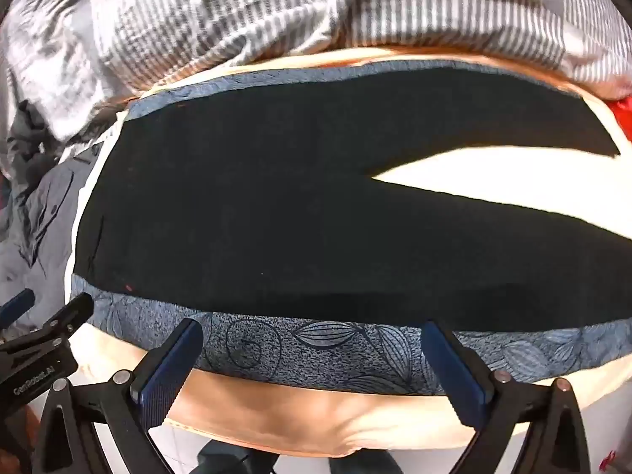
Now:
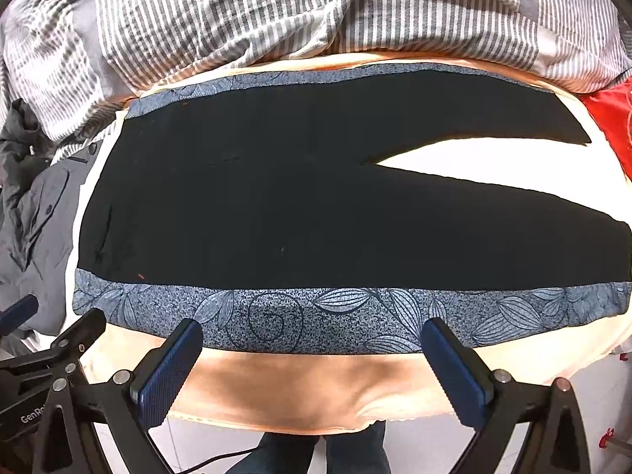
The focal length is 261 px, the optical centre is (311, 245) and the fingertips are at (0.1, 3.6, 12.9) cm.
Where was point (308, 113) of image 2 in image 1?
[307, 116]
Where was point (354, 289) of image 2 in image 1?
[339, 323]
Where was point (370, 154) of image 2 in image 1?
[371, 164]
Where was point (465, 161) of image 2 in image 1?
[481, 178]
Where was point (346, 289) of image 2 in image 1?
[330, 322]
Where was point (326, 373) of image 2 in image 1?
[305, 403]
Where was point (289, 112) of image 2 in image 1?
[287, 114]
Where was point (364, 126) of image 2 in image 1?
[367, 131]
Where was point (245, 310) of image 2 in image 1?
[223, 335]
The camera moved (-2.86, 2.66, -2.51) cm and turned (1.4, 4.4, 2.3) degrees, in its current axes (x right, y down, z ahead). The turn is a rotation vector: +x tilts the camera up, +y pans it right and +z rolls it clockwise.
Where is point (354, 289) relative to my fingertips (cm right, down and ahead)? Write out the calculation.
In image 1: (339, 323)
Lens distortion: small
With the camera's turn undone = (339, 323) rotated by (-1.4, -4.4, -2.3) degrees = (322, 329)
Disparity in y = 329 − 289 = 40 px
Pixels from centre = 329 − 245 = 84 px
Depth = (focal length × move down − pixels from centre × move ahead) / disparity = (261 × 2.66 − 84 × (-2.51)) / 40 = (694.26 − (-210.84)) / 40 = 905.1 / 40 = 22.6 cm
Right of the camera = (x − centre x) × depth / focal length = (354 − 311) × 22.6 / 261 = 3.7 cm
Down from the camera = (y − centre y) × depth / focal length = (289 − 245) × 22.6 / 261 = 3.8 cm
From the fingertips = (right, down, depth) − fingertips = (3.7, 3.8, 22.6) − (0.1, 3.6, 12.9) = (3.6, 0.2, 9.7) cm
Between the fingers? no
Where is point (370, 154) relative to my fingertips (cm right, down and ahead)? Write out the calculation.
In image 1: (371, 164)
Lens distortion: too large to triangulate
Depth by eye ≈ 26.2 cm
Right of the camera ≈ 6.4 cm
Down from the camera ≈ -9.8 cm
From the fingertips = (right, down, depth) − fingertips = (6.4, -9.8, 26.2) − (0.1, 3.6, 12.9) = (6.3, -13.4, 13.3) cm
Between the fingers? no
